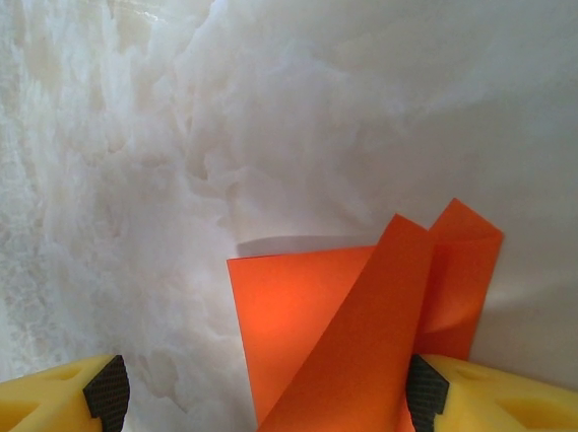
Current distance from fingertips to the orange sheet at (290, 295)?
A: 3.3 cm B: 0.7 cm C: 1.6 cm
A
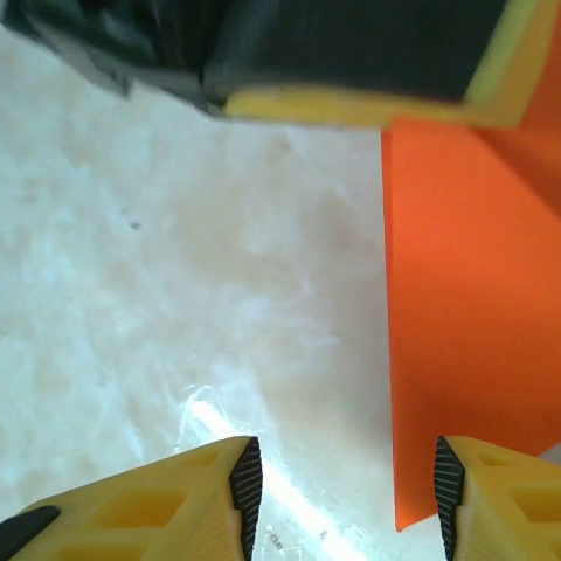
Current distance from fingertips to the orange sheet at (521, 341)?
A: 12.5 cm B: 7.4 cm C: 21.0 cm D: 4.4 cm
B
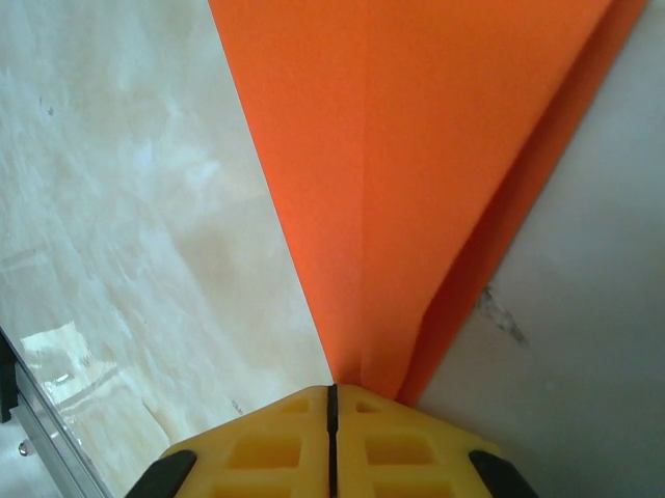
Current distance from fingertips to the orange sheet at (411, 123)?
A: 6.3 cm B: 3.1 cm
A
